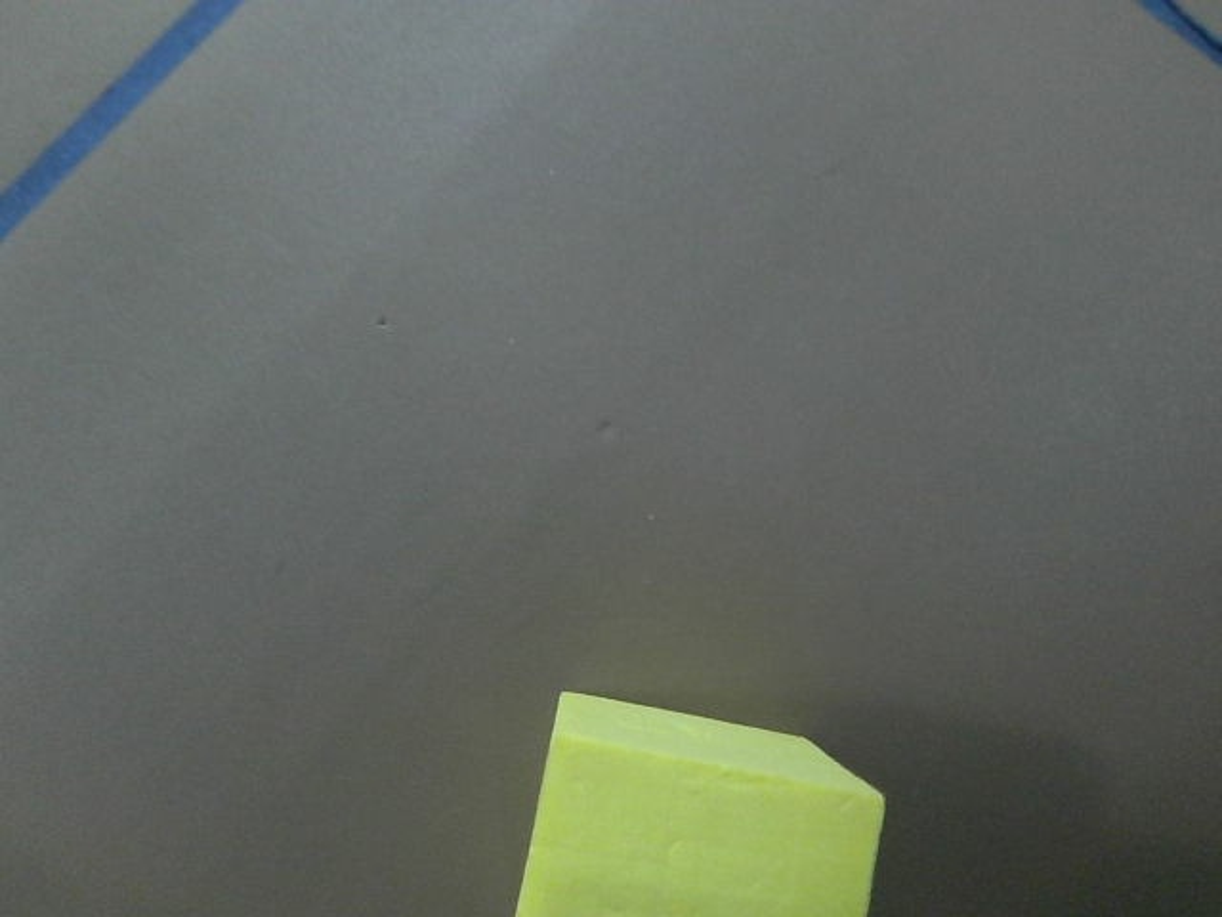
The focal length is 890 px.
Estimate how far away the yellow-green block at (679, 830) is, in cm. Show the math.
True span ≈ 6.0 cm
Endpoints: (539, 803), (871, 867)
Apparent span = √((871 - 539)² + (867 - 803)²) = 338 px
Depth = focal length × true span / apparent span = 890 × 6.0 / 338 = 15.8 cm
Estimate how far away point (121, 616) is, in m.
0.222
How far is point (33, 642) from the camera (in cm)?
22.0
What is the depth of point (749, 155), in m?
0.239
